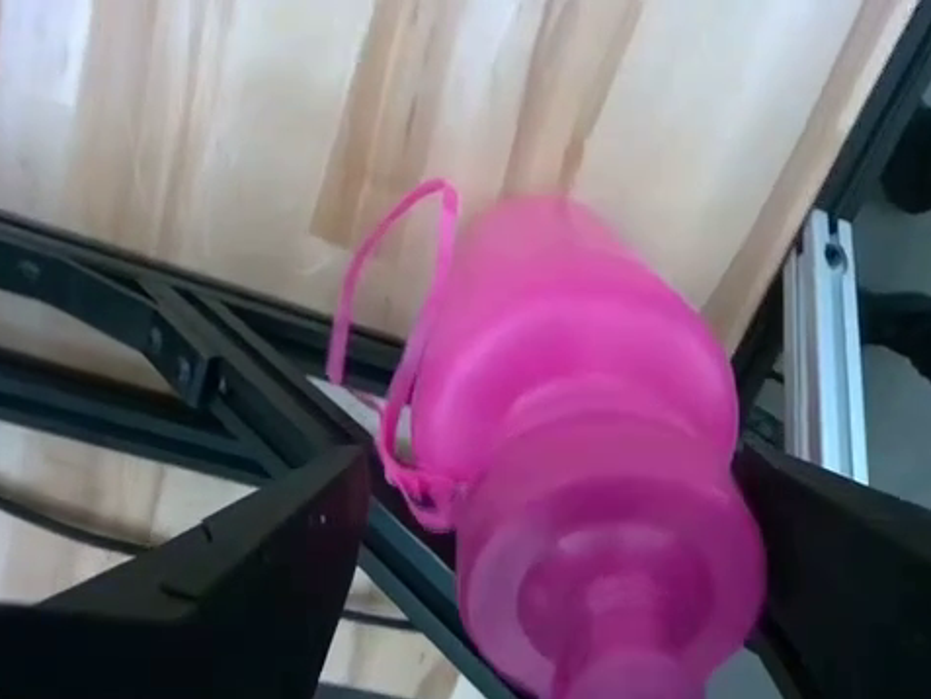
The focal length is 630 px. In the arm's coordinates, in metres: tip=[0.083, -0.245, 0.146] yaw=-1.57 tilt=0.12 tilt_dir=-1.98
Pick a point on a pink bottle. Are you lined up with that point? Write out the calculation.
Pink bottle: pixel (592, 491)
Where the gripper would land: (557, 467)
Offset right in the image: about 0.000 m
Offset up in the image: about 0.011 m (as if seen from straight overhead; perspective puts the point's pixel below the landing spot)
Image right, in the arm's axes = (cos(yaw), sin(yaw)) = (cos(-1.57), sin(-1.57)) = (0.001, -1.000)
Image up, in the arm's axes = (-sin(yaw), cos(yaw)) = (1.000, 0.001)
Move = offset right * image right + offset up * image up = 0.000 * (0.001, -1.000) + 0.011 * (1.000, 0.001) = (0.011, 0.000) m
Target = tip + move = (0.083, -0.245) + (0.011, 0.000) = (0.094, -0.245) m
Distance to move = sqrt(0.011^2 + 0.000^2) = 0.011 m
Lined up (within 0.02 m)? 0.011 < 0.02, so yes
